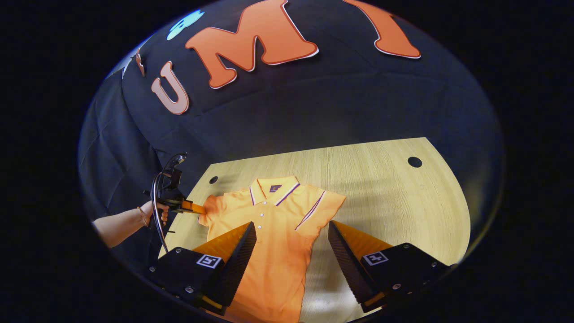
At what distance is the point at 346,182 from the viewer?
388 mm

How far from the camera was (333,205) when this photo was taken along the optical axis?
34.0 centimetres

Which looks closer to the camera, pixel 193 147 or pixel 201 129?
pixel 201 129

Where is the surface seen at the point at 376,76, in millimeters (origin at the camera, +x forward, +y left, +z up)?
(271, -252, 282)

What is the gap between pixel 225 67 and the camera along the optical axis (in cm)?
32.0

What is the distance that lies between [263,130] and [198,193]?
1.486ft

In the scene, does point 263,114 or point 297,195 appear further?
point 263,114

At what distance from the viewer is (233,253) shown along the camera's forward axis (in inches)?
3.30

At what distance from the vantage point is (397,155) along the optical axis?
384mm

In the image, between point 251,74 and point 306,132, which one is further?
point 306,132

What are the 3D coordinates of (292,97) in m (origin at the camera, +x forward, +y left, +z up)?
(0.393, -0.017, 0.235)

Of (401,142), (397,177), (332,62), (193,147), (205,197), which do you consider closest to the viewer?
(332,62)

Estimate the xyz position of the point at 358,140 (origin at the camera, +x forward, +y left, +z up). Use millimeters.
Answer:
(487, -267, 108)

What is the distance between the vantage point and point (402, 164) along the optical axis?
34.9cm

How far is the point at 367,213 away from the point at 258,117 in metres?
0.472

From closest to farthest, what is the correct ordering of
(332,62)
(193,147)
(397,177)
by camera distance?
1. (332,62)
2. (397,177)
3. (193,147)

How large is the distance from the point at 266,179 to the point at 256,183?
4.1 centimetres

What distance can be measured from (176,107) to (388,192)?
87.5 cm

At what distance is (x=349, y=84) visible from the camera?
31.9 cm

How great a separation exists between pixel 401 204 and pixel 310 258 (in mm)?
259

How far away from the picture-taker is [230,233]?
0.116 metres

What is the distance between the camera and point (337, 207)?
0.330 meters

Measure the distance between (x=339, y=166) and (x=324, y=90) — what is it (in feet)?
0.899
